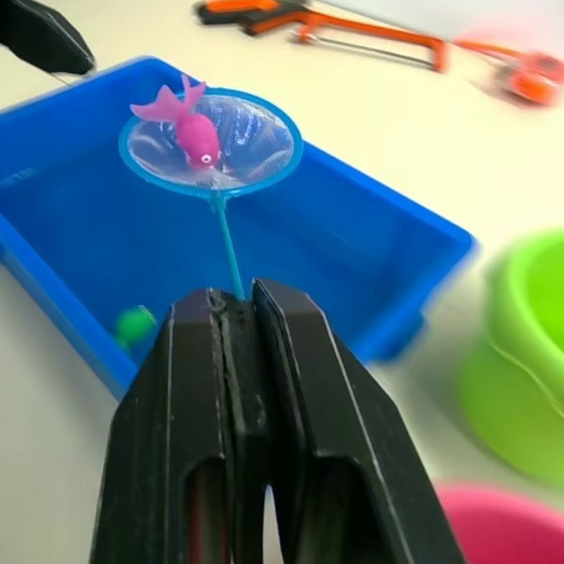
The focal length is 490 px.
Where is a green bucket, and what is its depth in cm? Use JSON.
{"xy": [535, 371], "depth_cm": 20.4}
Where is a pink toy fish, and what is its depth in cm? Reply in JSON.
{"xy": [198, 137], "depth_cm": 21.4}
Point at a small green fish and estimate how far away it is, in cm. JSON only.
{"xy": [137, 321], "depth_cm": 28.8}
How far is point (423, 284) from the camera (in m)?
0.252
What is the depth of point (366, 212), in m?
0.303
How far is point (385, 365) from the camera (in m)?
0.285
